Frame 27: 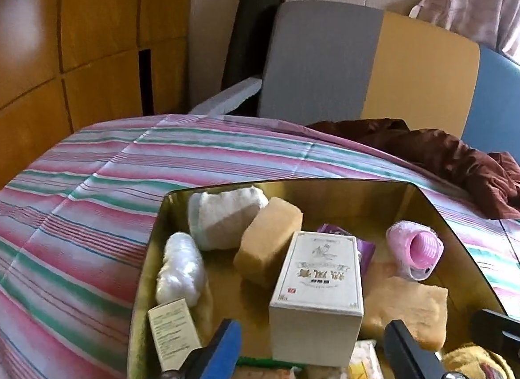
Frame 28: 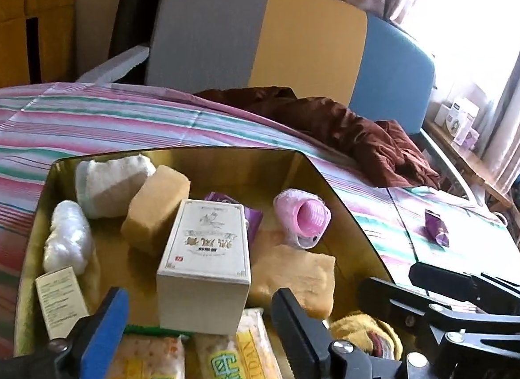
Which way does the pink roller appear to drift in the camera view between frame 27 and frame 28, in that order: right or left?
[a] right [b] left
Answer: b
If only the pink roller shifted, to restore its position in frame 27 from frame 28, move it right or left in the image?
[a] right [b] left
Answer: a
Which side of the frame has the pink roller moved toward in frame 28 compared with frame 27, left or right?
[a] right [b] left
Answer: b
